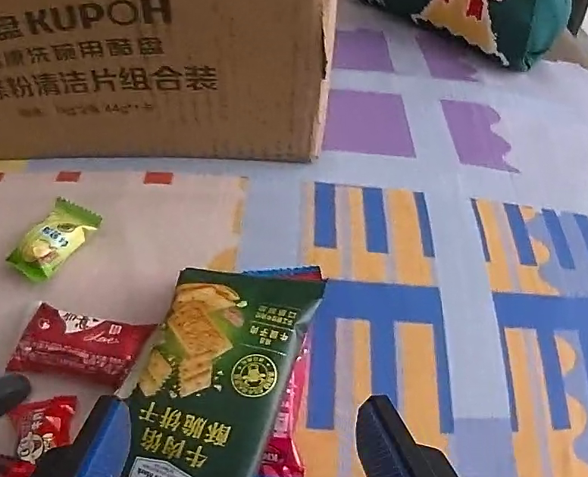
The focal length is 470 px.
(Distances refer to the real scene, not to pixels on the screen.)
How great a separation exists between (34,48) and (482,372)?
0.758 feet

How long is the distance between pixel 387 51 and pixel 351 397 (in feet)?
0.82

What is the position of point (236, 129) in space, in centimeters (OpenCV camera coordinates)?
(-2.6, -5.1, 21.3)

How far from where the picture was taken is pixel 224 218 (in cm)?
20.8

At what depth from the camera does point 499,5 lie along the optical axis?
268 millimetres

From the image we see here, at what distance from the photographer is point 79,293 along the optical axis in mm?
179

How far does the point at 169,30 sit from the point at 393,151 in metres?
0.13

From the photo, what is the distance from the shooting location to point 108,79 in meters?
0.19

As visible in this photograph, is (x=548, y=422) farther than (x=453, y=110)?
No

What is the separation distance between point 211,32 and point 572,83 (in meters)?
0.30

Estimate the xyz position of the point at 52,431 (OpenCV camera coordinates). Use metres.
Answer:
(-0.079, 0.063, 0.130)

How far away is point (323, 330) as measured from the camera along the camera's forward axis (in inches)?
6.95

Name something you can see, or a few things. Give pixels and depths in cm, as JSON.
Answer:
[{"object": "dark green cracker pack", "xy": [221, 393], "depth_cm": 13.1}, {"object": "small light green packet", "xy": [54, 241], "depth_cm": 18.0}, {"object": "brown KUPOH cardboard box", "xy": [115, 37], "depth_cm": 17.0}, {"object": "small red candy", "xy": [43, 423], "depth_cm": 13.0}, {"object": "red wafer pack", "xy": [81, 347], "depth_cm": 14.5}, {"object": "pink pack", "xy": [286, 438], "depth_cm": 13.4}]

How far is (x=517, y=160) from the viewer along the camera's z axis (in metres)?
0.25

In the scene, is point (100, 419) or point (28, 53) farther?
point (28, 53)

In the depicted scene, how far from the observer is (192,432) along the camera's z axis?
0.410 ft

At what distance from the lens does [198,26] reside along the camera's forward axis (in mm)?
167

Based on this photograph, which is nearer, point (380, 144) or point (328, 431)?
point (328, 431)
